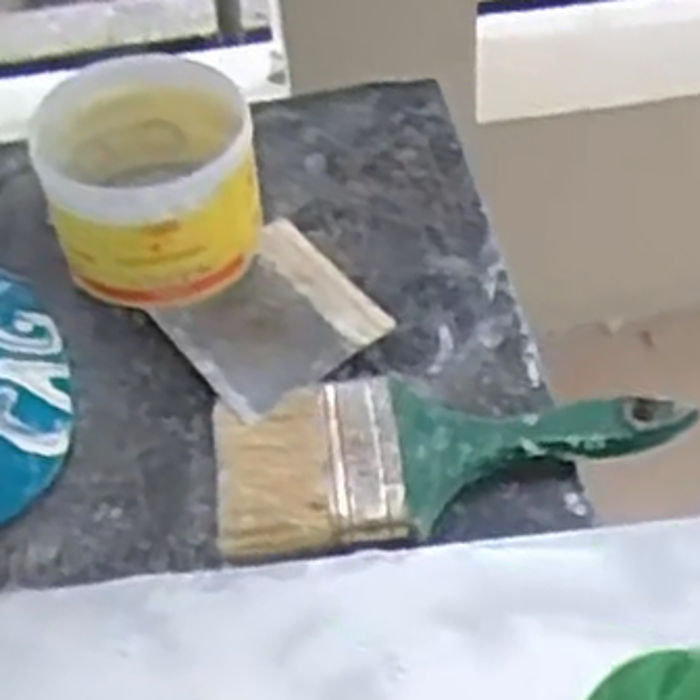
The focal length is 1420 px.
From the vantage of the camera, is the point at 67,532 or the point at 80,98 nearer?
the point at 67,532

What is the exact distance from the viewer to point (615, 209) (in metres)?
1.75

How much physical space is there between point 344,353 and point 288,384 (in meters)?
0.04

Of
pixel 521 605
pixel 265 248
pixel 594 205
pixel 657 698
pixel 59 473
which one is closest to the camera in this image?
pixel 657 698

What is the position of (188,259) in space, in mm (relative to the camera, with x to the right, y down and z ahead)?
(-85, -47, 770)

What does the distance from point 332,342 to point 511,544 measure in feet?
0.50

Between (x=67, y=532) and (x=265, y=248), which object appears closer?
(x=67, y=532)

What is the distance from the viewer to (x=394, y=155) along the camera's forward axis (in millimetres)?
868

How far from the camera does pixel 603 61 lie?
1.62 metres

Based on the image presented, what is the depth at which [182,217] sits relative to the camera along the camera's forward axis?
75.0 centimetres

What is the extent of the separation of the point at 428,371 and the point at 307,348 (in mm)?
65

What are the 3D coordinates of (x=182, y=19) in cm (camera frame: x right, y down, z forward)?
(-26.7, -52.8, 237.0)

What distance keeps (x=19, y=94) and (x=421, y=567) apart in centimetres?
116.4

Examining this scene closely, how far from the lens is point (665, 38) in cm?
163.6

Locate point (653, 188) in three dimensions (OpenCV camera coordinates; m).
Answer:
(0.365, -0.194, 1.715)

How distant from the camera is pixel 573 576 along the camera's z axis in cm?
65.3

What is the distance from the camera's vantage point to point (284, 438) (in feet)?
2.31

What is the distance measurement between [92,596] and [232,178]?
233 millimetres

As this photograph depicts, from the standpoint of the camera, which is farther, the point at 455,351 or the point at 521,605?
the point at 455,351

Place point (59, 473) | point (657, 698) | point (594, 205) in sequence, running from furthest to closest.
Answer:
point (594, 205) > point (59, 473) > point (657, 698)

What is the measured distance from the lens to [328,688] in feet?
2.05

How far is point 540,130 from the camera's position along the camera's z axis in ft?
5.29

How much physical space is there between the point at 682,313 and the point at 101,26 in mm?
1035
